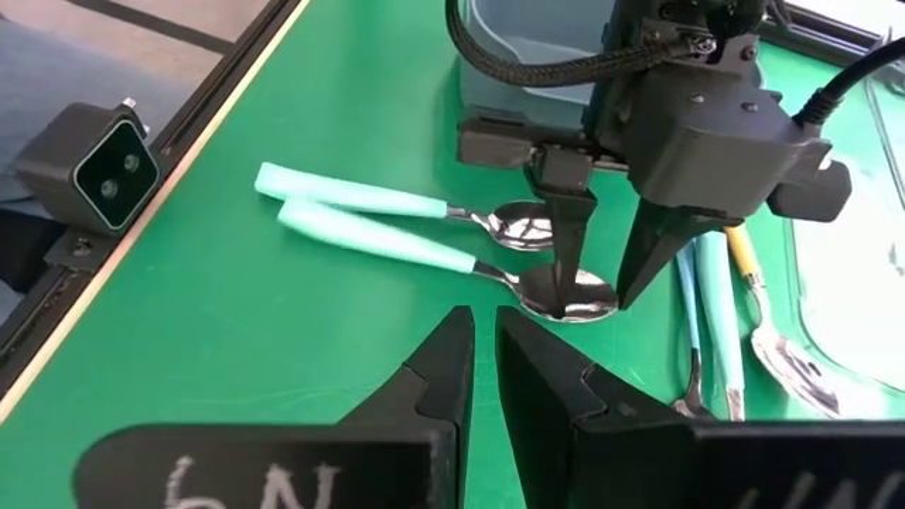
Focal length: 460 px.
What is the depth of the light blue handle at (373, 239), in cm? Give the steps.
Physical span ≈ 10.7 cm
Edges: (282, 209), (470, 271)
Span in pixels = sqrt((470 - 282)^2 + (271 - 209)^2) = 198 px
Depth = focal length * physical span / span in pixels = 460 * 10.7 / 198 = 24.9 cm
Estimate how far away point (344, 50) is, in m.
0.346
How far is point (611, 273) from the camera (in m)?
0.291
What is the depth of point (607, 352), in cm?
26.1
